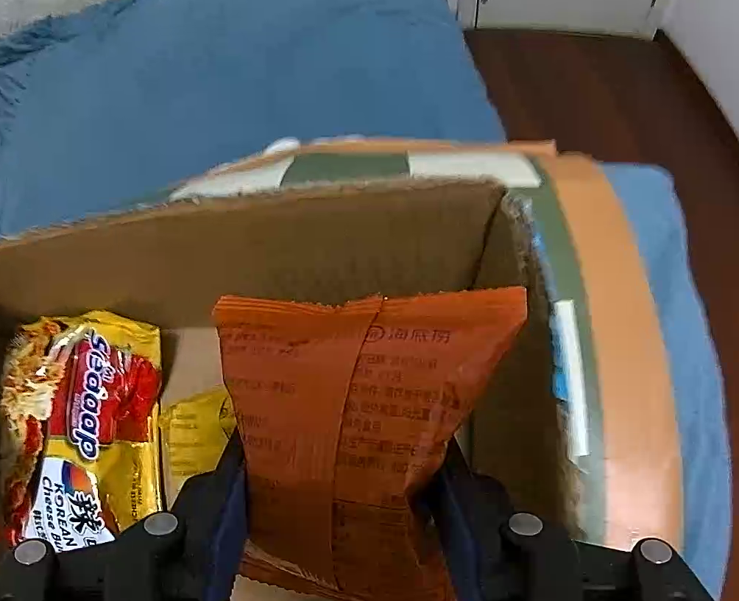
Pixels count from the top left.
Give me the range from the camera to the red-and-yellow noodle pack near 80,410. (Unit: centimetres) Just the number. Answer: 18.1
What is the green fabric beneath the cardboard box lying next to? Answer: The fabric is blue, not green.
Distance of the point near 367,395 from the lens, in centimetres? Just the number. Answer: 8.5
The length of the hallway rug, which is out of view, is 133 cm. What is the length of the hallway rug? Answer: The hallway rug is 133 cm long.
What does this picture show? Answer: A black gripper is holding an orange packet over an open cardboard box that has other food packets in it.
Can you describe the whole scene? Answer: An open cardboard box sits on blue fabric, with colorful food packets inside. A black two-sided gripper at the bottom of the view holds an orange packet with printed text. Dark reddish-brown flooring and a white wall are visible in the upper right.
